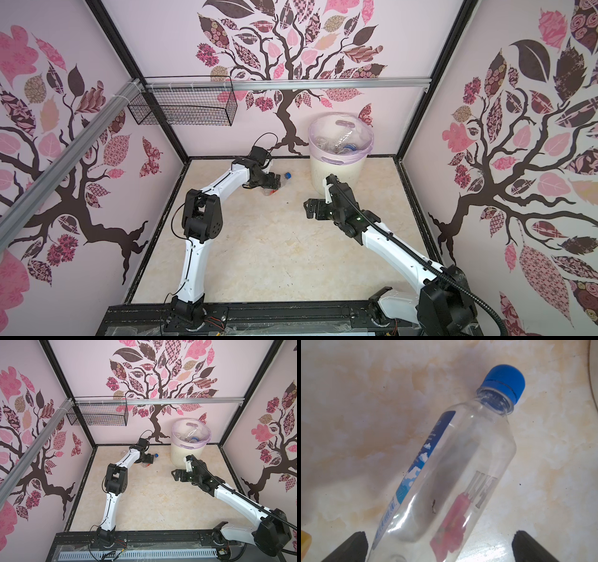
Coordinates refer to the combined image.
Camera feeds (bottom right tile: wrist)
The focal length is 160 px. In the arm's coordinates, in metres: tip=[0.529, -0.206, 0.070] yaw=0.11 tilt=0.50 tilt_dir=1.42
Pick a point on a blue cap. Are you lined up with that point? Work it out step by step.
Blue cap: pixel (504, 381)
Where the gripper would land: (429, 511)
Gap right in the image ≈ 0.051 m
Gap up in the image ≈ 0.100 m
Image right, in the arm's axes = (cos(yaw), sin(yaw)) = (cos(0.11), sin(0.11)) = (0.994, 0.110)
Image up, in the arm's axes = (-sin(yaw), cos(yaw)) = (-0.110, 0.994)
Move = gap right × image right + gap up × image up = 0.051 × (0.994, 0.110) + 0.100 × (-0.110, 0.994) = (0.040, 0.105) m
Goal = tip + move = (0.529, -0.206) + (0.040, 0.105) = (0.569, -0.101) m
Distance to move = √(0.040² + 0.105²) = 0.112 m
Lined up (within 0.02 m)? 0.112 ≥ 0.02, so no
